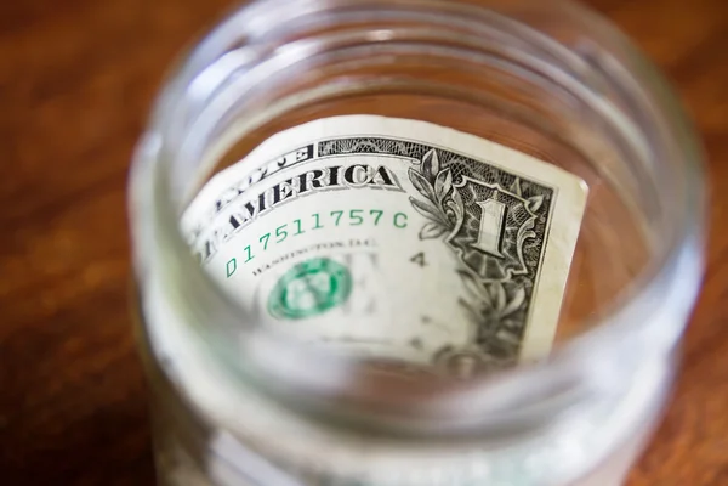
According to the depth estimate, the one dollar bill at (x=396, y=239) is 12 in from the camera.
